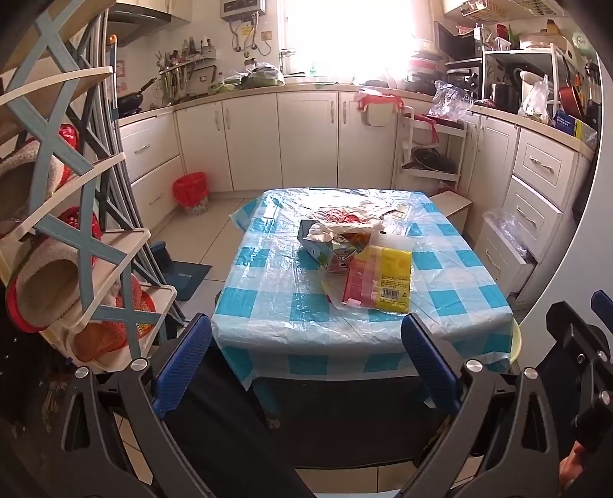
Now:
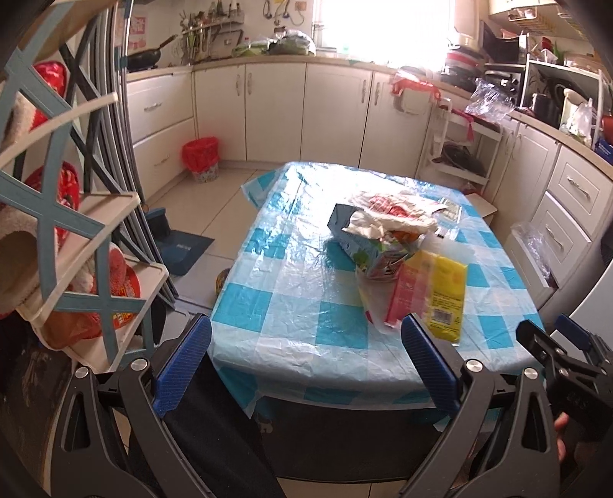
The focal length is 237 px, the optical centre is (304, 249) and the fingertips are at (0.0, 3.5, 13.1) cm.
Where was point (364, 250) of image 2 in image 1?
[324, 252]
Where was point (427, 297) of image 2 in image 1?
[376, 280]
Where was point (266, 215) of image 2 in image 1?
[250, 237]
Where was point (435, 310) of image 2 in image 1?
[383, 289]
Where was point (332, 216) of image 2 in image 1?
[299, 230]
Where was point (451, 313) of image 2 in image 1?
[398, 290]
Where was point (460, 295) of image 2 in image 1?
[406, 275]
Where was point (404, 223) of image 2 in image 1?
[350, 227]
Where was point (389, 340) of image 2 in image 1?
[346, 314]
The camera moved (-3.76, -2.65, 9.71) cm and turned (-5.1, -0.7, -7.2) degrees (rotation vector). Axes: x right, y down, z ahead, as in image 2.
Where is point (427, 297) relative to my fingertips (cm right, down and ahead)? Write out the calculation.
In image 1: (376, 280)
Lens distortion: too large to triangulate
Depth ≈ 24.5 cm
Right of the camera ≈ 14.3 cm
Down from the camera ≈ 5.6 cm
Offset = (right, down, depth) - fingertips = (14.3, 5.6, 24.5) - (0.0, 3.5, 13.1) = (14.3, 2.1, 11.4) cm
Is that point where the fingertips would close? no
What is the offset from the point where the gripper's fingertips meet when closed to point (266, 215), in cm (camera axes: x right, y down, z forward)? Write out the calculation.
In image 1: (250, 237)
Lens distortion: too large to triangulate
Depth ≈ 37.6 cm
Right of the camera ≈ -6.2 cm
Down from the camera ≈ -5.4 cm
Offset = (right, down, depth) - fingertips = (-6.2, -5.4, 37.6) - (0.0, 3.5, 13.1) = (-6.2, -8.9, 24.5) cm
Is that point where the fingertips would close? no
